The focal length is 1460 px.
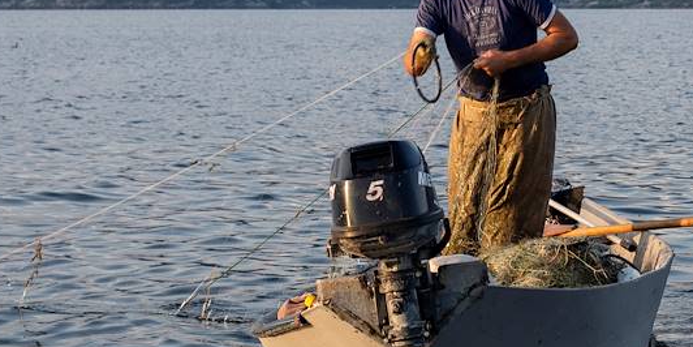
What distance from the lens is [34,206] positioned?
93.2ft

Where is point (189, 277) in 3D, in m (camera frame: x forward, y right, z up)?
(20.55, -2.12, -1.41)

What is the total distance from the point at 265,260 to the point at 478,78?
10070 millimetres

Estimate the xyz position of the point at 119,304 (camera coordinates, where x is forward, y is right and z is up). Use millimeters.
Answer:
(18734, -2790, -1618)

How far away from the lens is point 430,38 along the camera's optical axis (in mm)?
11925

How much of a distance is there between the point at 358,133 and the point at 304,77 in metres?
36.6

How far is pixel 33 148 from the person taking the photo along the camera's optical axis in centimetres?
3919

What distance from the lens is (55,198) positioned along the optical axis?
29.5 metres

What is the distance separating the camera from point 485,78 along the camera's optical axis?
12291 millimetres

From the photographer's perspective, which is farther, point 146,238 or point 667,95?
point 667,95

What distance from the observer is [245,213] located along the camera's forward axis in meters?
26.9

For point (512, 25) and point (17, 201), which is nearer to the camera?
point (512, 25)

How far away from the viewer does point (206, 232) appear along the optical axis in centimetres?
2454

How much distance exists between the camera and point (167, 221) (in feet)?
85.0

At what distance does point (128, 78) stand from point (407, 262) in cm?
6528

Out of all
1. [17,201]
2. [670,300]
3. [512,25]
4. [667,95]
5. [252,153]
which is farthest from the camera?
[667,95]

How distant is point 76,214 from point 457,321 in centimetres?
1812

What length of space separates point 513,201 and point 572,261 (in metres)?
0.88

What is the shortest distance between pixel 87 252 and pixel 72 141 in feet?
61.0

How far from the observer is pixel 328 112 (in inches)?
2076

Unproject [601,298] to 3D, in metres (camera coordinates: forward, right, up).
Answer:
(11.39, 1.99, -0.98)

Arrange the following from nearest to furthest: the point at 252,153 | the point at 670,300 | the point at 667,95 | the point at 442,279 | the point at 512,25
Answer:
the point at 442,279
the point at 512,25
the point at 670,300
the point at 252,153
the point at 667,95

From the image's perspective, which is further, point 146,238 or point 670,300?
point 146,238
